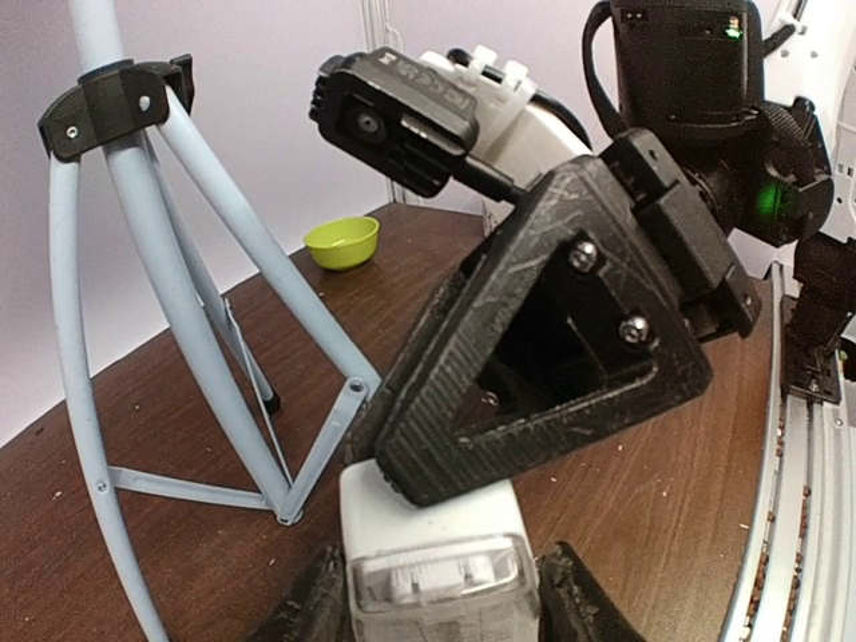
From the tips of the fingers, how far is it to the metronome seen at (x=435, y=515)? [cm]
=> 2.0 cm
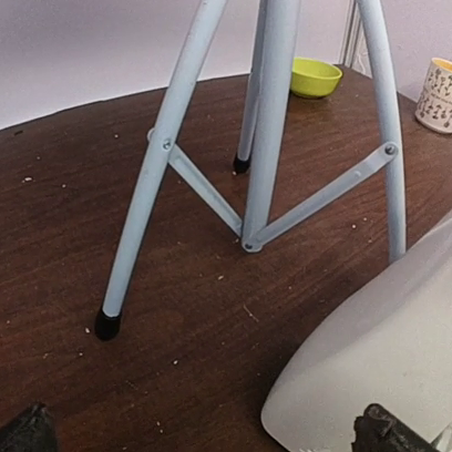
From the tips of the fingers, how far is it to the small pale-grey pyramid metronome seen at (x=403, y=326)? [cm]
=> 8.0 cm
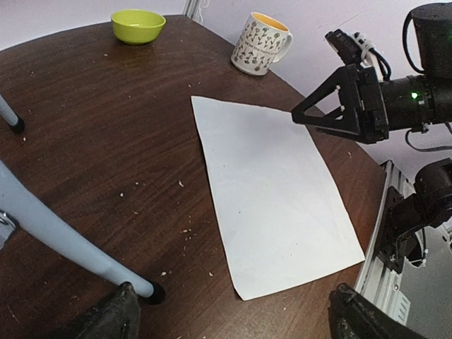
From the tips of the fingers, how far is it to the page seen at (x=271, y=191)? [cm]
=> 22.0 cm
